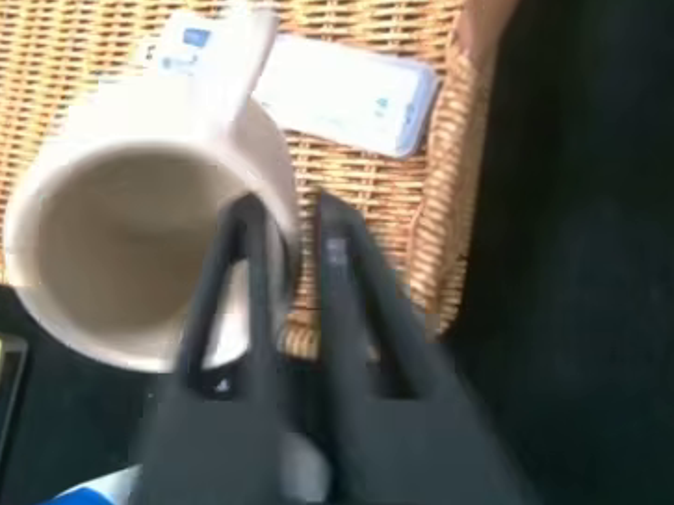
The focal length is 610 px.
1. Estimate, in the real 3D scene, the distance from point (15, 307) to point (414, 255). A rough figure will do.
22 cm
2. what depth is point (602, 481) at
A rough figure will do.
21 cm
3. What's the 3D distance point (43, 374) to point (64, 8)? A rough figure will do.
20 cm
